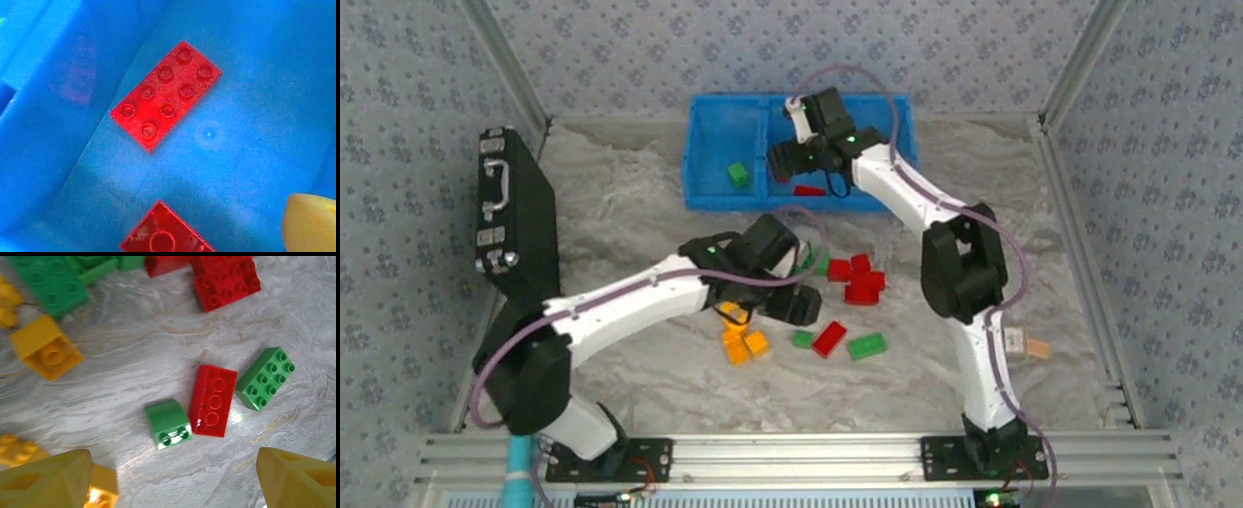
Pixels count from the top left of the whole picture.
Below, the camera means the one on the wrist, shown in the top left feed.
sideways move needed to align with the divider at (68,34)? Left: 23 mm
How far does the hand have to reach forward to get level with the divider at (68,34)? About 68 mm
